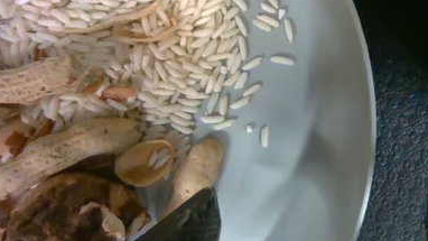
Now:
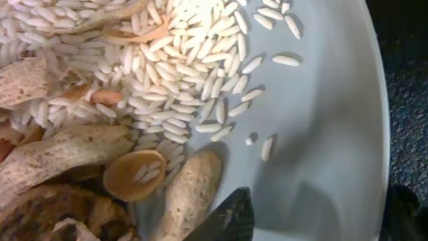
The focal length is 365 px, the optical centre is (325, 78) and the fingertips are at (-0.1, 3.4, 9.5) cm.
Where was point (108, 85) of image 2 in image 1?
[117, 81]
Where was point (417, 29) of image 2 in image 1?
[393, 36]
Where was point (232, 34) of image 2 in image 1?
[233, 35]
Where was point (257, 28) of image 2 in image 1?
[255, 31]
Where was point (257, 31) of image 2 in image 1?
[255, 34]
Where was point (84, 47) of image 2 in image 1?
[96, 46]
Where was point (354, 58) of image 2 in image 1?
[343, 60]
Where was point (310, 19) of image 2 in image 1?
[304, 24]
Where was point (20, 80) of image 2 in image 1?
[43, 78]
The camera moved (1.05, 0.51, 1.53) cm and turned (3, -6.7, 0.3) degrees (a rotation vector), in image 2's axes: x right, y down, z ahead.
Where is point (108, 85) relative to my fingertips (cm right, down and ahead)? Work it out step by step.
In image 1: (117, 81)
Lens distortion: small
Corrected for the turn = (117, 81) rotated by (-3, 6.7, -0.3) degrees = (170, 100)
Parallax in x = 170 - 108 = 62 px
Pixels from centre = 170 - 325 = -155 px
Depth = (focal length × move right - pixels from centre × move ahead) / parallax = (365 × 1.05 - (-155) × 1.53) / 62 = (383.25 - (-237.15)) / 62 = 620.4 / 62 = 10.0 cm
Right of the camera = (x - centre x) × depth / focal length = (108 - 325) × 10.0 / 365 = -5.9 cm
Down from the camera = (y - centre y) × depth / focal length = (85 - 78) × 10.0 / 365 = 0.2 cm
From the fingertips = (right, down, depth) - fingertips = (-5.9, 0.2, 10.0) - (-0.1, 3.4, 9.5) = (-5.8, -3.2, 0.5) cm
Between the fingers? no
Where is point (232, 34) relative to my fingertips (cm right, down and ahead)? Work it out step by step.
In image 1: (233, 35)
Lens distortion: small
Corrected for the turn = (233, 35) rotated by (-3, 6.7, -0.3) degrees = (277, 55)
Parallax in x = 277 - 232 = 45 px
Pixels from centre = 277 - 325 = -48 px
Depth = (focal length × move right - pixels from centre × move ahead) / parallax = (365 × 1.05 - (-48) × 1.53) / 45 = (383.25 - (-73.44)) / 45 = 456.69 / 45 = 10.1 cm
Right of the camera = (x - centre x) × depth / focal length = (232 - 325) × 10.1 / 365 = -2.6 cm
Down from the camera = (y - centre y) × depth / focal length = (34 - 78) × 10.1 / 365 = -1.2 cm
From the fingertips = (right, down, depth) - fingertips = (-2.6, -1.2, 10.1) - (-0.1, 3.4, 9.5) = (-2.5, -4.6, 0.6) cm
Between the fingers? no
